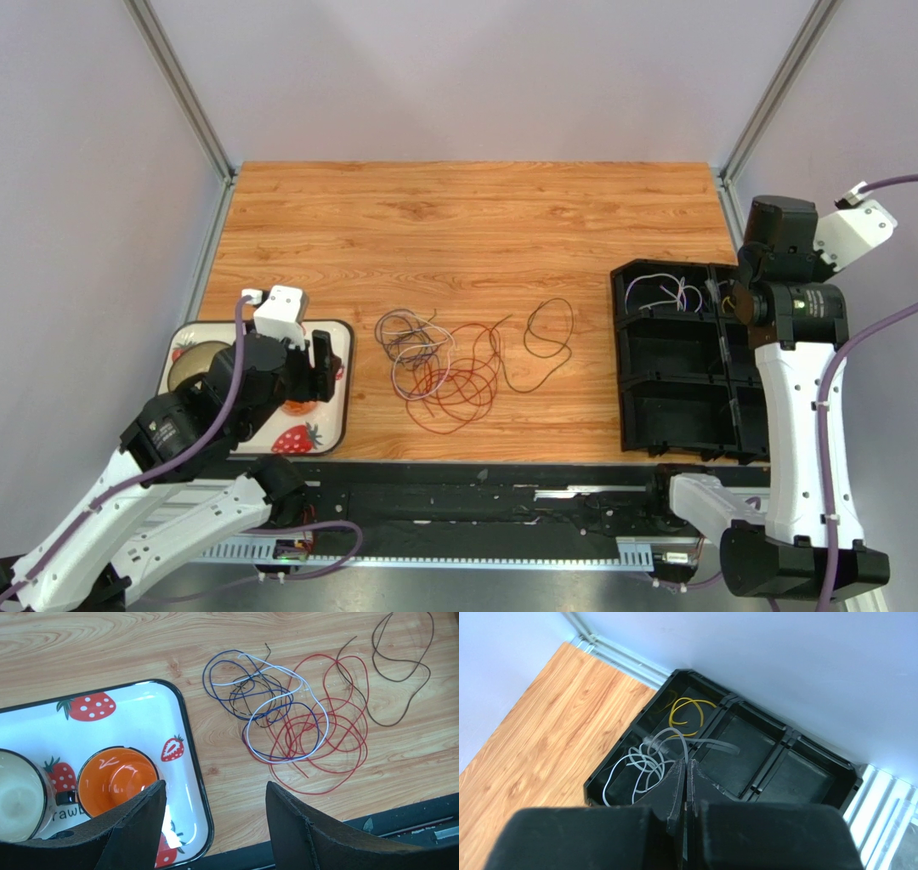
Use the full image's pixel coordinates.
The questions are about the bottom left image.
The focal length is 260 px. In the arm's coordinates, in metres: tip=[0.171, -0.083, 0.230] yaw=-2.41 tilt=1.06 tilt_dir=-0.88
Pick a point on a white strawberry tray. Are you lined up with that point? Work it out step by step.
White strawberry tray: at (195, 765)
Going straight down, the gripper lands at: (206, 797)
Error right in the image: about -0.016 m
Error up in the image: about 0.044 m
Image right, in the arm's axes = (cos(yaw), sin(yaw)) = (cos(-2.41), sin(-2.41)) = (-0.744, -0.668)
Image up, in the arm's axes = (-sin(yaw), cos(yaw)) = (0.668, -0.744)
Move = error right * image right + error up * image up = -0.016 * (-0.744, -0.668) + 0.044 * (0.668, -0.744) = (0.041, -0.022) m
Goal = tip + move = (0.171, -0.083) + (0.041, -0.022) = (0.212, -0.105) m
Distance to move = sqrt(0.041^2 + (-0.022)^2) = 0.047 m
Lined up (within 0.02 m)? 0.047 >= 0.02, so no
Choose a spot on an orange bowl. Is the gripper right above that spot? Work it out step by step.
Orange bowl: at (116, 781)
Going straight down, the gripper lands at: (206, 797)
Error right in the image: about -0.124 m
Error up in the image: about 0.021 m
Image right, in the arm's axes = (cos(yaw), sin(yaw)) = (cos(-2.41), sin(-2.41)) = (-0.744, -0.668)
Image up, in the arm's axes = (-sin(yaw), cos(yaw)) = (0.668, -0.744)
Move = error right * image right + error up * image up = -0.124 * (-0.744, -0.668) + 0.021 * (0.668, -0.744) = (0.106, 0.067) m
Goal = tip + move = (0.171, -0.083) + (0.106, 0.067) = (0.277, -0.016) m
Distance to move = sqrt(0.106^2 + 0.067^2) = 0.125 m
Lined up (within 0.02 m)? 0.125 >= 0.02, so no
